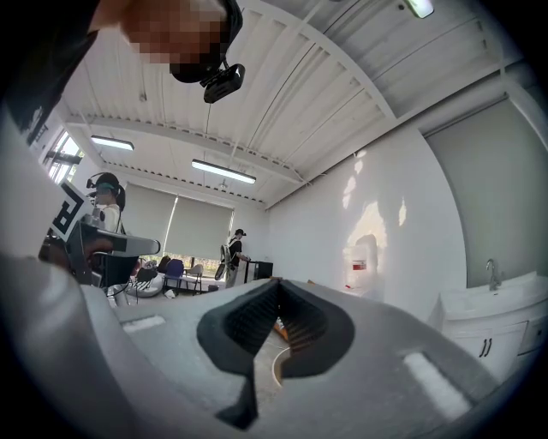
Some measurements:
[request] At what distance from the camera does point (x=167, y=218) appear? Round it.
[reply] About 10 feet.
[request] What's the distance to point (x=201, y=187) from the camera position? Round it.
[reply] About 12 feet.
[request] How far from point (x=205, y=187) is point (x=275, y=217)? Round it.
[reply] About 8 feet.
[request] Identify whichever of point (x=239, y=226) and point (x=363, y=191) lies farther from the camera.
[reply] Point (x=239, y=226).
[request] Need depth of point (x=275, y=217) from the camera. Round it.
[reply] About 13 feet.
